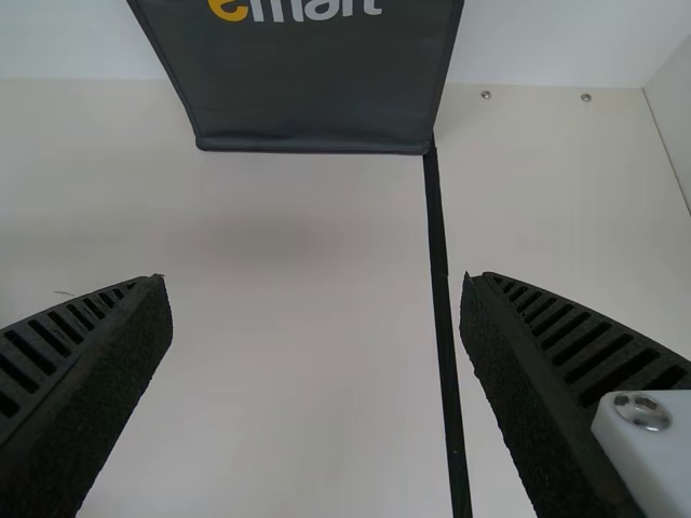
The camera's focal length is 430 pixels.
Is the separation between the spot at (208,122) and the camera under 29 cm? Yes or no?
no
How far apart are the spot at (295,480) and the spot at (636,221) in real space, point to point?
They're about 48 cm apart.
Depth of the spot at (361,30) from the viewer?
39 cm, roughly.
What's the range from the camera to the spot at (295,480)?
It's about 38 cm away.
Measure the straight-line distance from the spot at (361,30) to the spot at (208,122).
They're about 22 cm apart.
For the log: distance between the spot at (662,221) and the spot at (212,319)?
About 53 cm, straight-line.
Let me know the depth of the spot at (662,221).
I'd say 50 cm.
